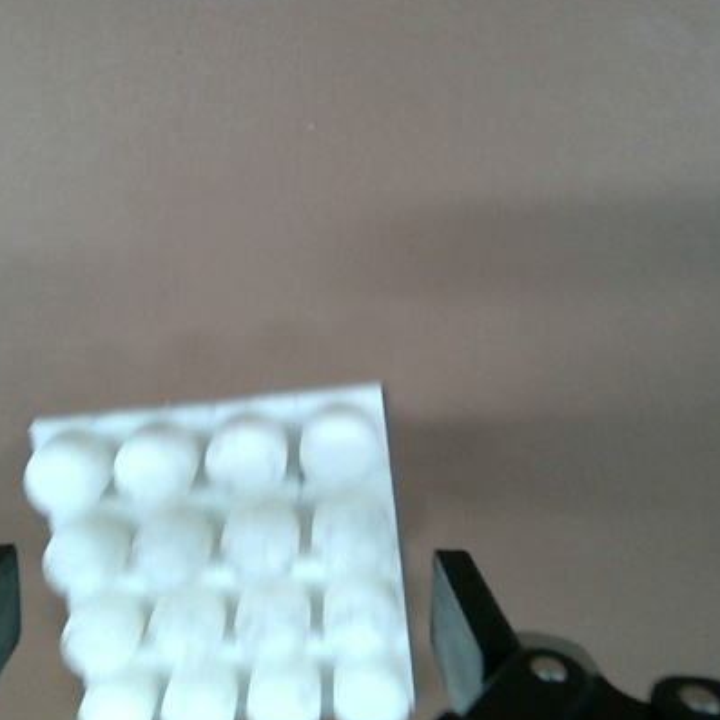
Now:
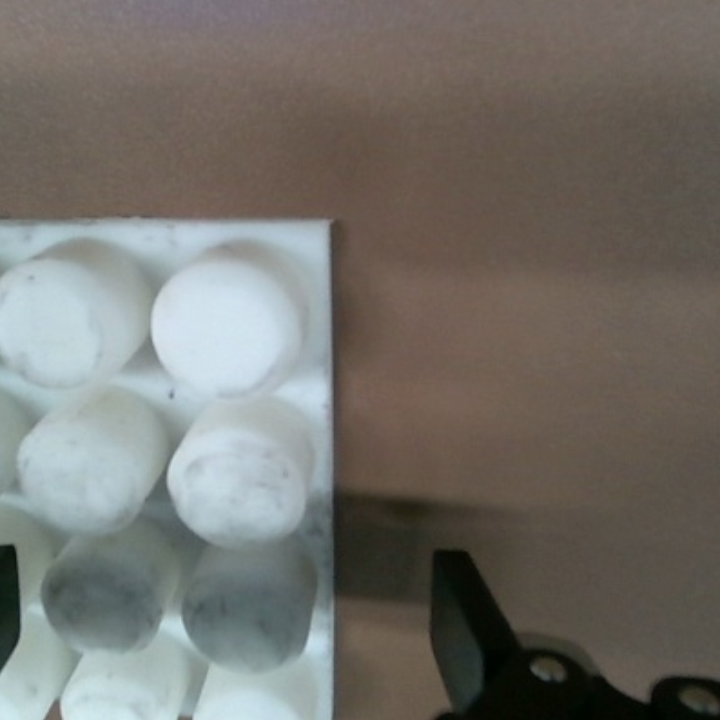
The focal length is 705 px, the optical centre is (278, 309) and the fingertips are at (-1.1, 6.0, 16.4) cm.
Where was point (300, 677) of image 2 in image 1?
[394, 659]
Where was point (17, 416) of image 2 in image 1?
[206, 521]
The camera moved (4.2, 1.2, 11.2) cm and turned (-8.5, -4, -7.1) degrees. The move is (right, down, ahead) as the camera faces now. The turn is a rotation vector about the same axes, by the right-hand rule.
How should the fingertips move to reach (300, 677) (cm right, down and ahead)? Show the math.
Same point in image 1: (394, 659)
Lens distortion: small
Corrected for the turn = (394, 659) rotated by (8.5, 4, 7.1) degrees = (401, 554)
Disparity in y = 554 - 677 = -123 px
Pixels from centre = 554 - 309 = 245 px
Depth = (focal length * move down - pixels from centre * move ahead) / disparity = (705 * 1.2 - 245 * 11.2) / (-123) = (846 - 2744) / (-123) = -1898 / (-123) = 15.4 cm
Right of the camera = (x - centre x) * depth / focal length = (300 - 278) * 15.4 / 705 = 0.5 cm
Down from the camera = (y - centre y) * depth / focal length = (677 - 309) * 15.4 / 705 = 8.0 cm
From the fingertips = (right, down, depth) - fingertips = (0.5, 8.0, 15.4) - (-1.1, 6.0, 16.4) = (1.6, 2.0, -1.0) cm
Is that point where the fingertips would close? no
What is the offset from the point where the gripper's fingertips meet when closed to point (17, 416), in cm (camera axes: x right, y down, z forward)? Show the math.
Same point in image 1: (206, 521)
Lens distortion: small
Corrected for the turn = (206, 521) rotated by (8.5, 4, 7.1) degrees = (239, 403)
Disparity in x = 239 - 17 = 222 px
Pixels from centre = 239 - 278 = -39 px
Depth = (focal length * move right - pixels from centre * move ahead) / disparity = (705 * 4.2 - (-39) * 11.2) / 222 = (2961 - (-436.8)) / 222 = 3397.8 / 222 = 15.3 cm
Right of the camera = (x - centre x) * depth / focal length = (17 - 278) * 15.3 / 705 = -5.7 cm
Down from the camera = (y - centre y) * depth / focal length = (416 - 309) * 15.3 / 705 = 2.3 cm
From the fingertips = (right, down, depth) - fingertips = (-5.7, 2.3, 15.3) - (-1.1, 6.0, 16.4) = (-4.6, -3.7, -1.1) cm
Is that point where the fingertips would close? no
